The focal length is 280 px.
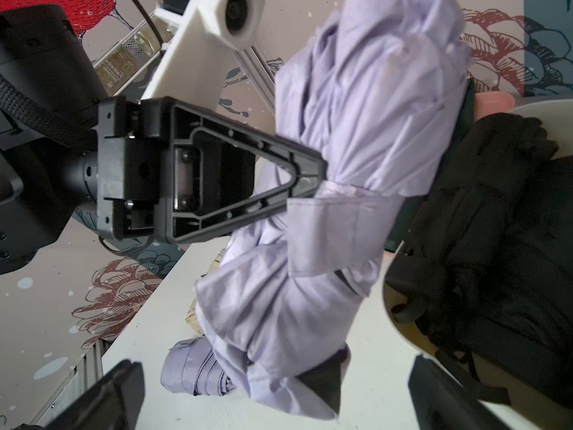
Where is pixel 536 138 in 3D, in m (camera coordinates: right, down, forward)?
(0.196, -0.056, 0.230)

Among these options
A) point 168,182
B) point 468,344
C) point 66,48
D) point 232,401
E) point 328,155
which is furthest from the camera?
point 232,401

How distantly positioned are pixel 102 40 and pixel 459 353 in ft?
2.473

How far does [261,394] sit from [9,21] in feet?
0.696

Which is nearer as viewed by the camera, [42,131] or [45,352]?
[42,131]

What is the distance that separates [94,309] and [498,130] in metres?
0.791

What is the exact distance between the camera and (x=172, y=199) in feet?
0.434

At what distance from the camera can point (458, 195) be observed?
0.772ft

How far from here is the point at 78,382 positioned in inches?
23.51

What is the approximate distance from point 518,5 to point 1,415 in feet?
3.684

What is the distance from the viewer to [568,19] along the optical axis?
342mm

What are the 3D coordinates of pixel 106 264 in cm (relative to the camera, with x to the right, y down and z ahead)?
(-42.1, 10.8, 63.5)

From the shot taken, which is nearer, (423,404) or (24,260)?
(423,404)

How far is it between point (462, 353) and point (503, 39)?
395 mm

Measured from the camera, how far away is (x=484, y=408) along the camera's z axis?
72 mm

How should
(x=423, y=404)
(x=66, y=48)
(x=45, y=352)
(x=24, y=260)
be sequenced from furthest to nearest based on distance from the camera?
(x=45, y=352)
(x=24, y=260)
(x=66, y=48)
(x=423, y=404)

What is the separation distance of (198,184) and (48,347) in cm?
72.9

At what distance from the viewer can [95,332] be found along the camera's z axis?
0.649m

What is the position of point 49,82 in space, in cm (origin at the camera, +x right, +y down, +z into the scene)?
(-13.4, -7.0, 15.1)

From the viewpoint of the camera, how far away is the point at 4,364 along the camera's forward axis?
0.557 m

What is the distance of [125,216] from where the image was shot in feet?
0.432

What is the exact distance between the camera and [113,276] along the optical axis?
0.648 meters
